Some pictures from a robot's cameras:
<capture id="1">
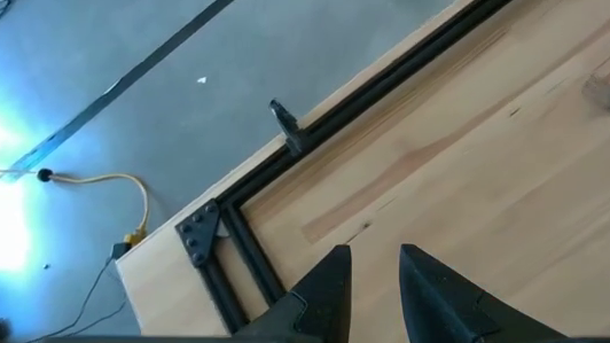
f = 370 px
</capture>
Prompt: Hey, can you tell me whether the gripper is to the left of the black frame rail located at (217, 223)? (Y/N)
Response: N.

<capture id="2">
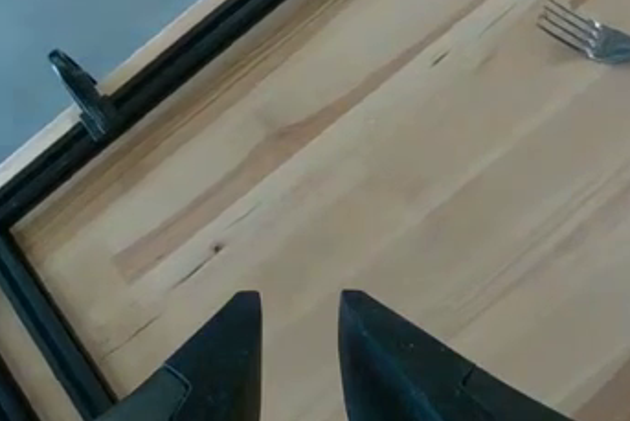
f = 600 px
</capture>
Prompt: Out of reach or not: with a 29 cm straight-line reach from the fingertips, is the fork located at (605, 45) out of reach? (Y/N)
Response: Y.

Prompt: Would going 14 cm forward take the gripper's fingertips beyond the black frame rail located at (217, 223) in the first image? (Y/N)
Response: N.

